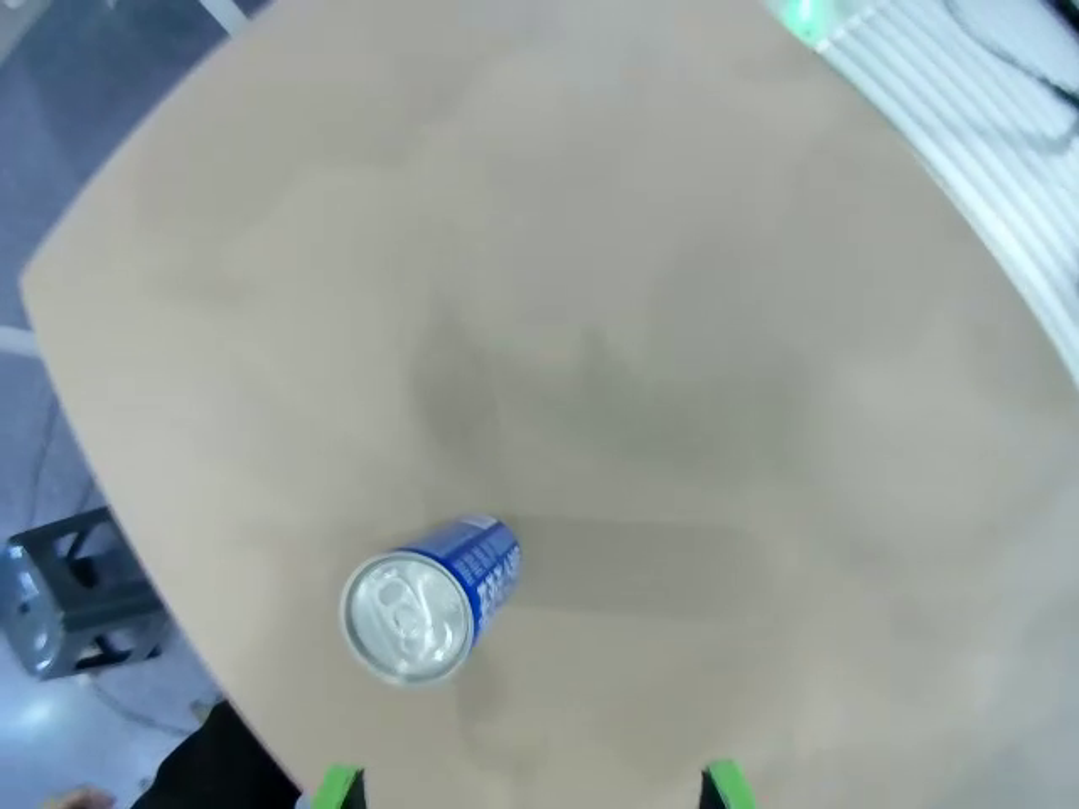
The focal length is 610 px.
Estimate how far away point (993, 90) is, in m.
0.262
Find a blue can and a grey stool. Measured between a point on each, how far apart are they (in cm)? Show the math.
Blue can: pixel (422, 602), depth ≈ 20.8 cm
Grey stool: pixel (80, 607), depth ≈ 106.6 cm
Difference in the image plane ≈ 107.4 cm
Depth difference = 106.6 − 20.8 = 85.8 cm
Total distance = √(difference in the image plane² + depth difference²) = √(107.4² + 85.8²) = 137.5 cm
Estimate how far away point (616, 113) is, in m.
0.297
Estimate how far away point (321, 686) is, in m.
0.408
